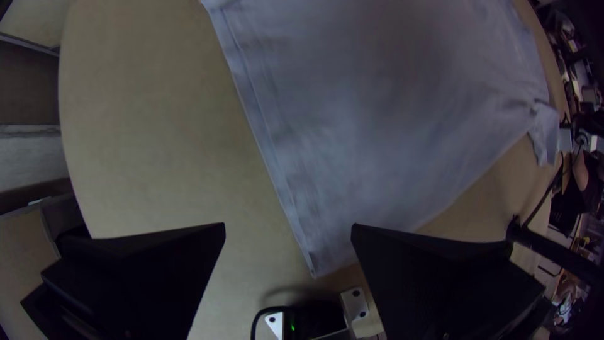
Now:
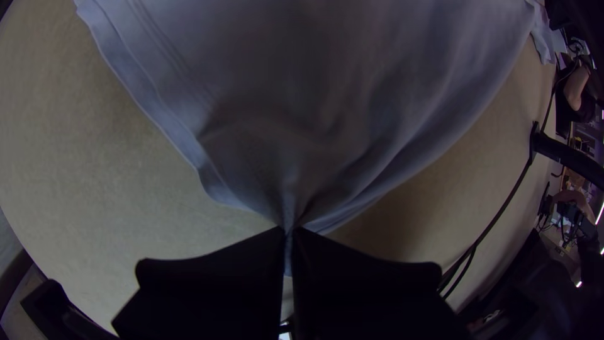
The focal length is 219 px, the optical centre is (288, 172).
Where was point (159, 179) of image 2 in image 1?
[250, 183]
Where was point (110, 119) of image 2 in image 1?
[231, 137]
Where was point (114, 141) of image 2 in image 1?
[228, 151]
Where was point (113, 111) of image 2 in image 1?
[235, 133]
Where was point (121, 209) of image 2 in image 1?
[212, 192]
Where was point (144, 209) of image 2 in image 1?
[230, 197]
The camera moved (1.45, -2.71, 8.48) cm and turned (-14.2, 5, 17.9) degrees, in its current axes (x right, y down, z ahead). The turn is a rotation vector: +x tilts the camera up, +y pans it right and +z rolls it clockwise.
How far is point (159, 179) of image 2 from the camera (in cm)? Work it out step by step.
Match in image 1: (250, 183)
Lens distortion: too large to triangulate
Depth by eye ~ 9.8 cm
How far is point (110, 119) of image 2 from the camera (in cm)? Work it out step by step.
Match in image 1: (231, 137)
Lens distortion: too large to triangulate
Depth by eye ~ 8.3 cm
